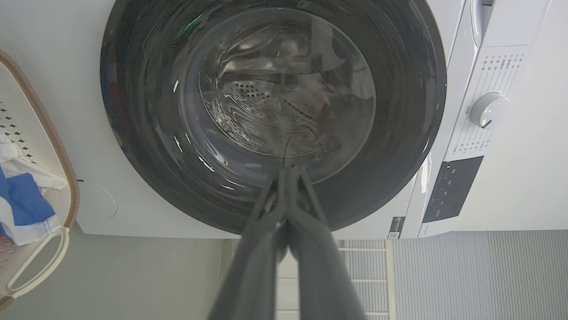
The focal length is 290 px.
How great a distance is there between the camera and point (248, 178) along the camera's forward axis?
547mm

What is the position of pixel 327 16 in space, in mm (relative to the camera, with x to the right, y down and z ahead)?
(56, -188, 365)

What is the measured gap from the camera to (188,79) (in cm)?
45.0

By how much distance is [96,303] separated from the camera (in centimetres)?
73.3

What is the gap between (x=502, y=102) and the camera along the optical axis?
0.42 m

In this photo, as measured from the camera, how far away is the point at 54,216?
0.46 meters

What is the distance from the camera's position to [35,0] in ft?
1.26

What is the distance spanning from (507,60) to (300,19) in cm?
31.6

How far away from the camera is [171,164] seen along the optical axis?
47.6 centimetres

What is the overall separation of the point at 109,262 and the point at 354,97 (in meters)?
0.75

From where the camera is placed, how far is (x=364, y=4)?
0.33 metres

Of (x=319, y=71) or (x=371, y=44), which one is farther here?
(x=319, y=71)

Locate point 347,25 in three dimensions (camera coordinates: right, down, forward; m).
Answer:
(0.082, -0.175, 0.359)

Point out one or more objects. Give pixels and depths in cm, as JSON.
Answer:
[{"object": "door", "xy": [138, 70], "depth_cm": 39.4}, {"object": "control dial", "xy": [488, 109], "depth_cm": 42.4}]

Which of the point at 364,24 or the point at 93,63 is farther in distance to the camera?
the point at 93,63

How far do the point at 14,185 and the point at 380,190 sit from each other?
1.813 ft

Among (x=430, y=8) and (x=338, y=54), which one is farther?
(x=338, y=54)

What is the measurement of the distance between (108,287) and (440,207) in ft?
2.76
